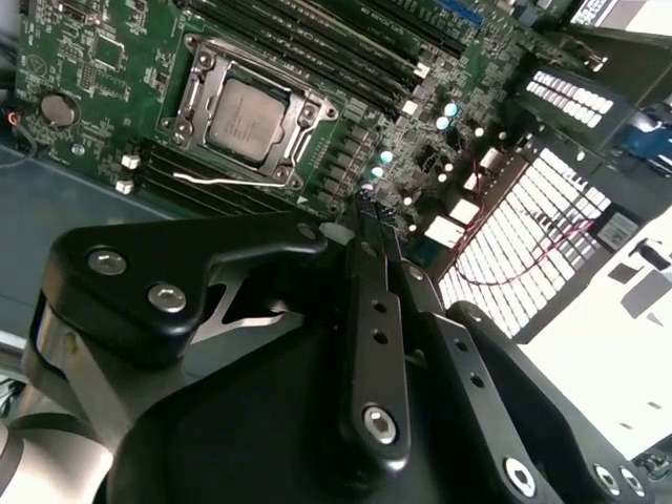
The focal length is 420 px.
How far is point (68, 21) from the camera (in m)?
0.246
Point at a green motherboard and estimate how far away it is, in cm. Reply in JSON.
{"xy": [204, 107], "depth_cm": 26.3}
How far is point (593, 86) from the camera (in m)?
0.186
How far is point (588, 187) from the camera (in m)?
0.193
